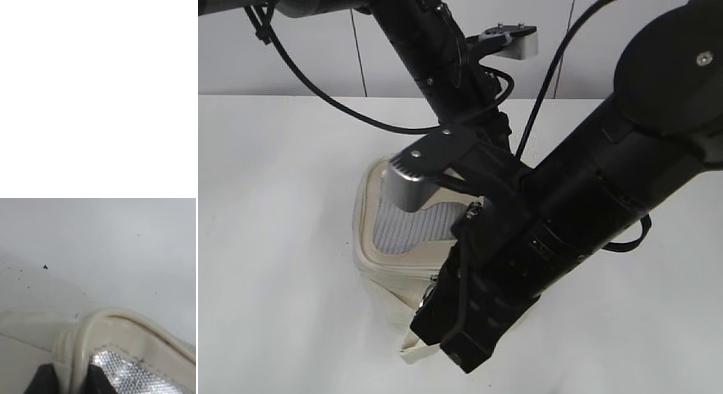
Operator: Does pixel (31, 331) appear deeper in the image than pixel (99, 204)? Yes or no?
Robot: no
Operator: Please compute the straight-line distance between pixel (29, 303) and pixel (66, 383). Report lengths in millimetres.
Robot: 156 mm
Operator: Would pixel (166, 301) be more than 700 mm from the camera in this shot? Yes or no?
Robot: no
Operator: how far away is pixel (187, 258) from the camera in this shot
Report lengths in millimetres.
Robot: 327 mm
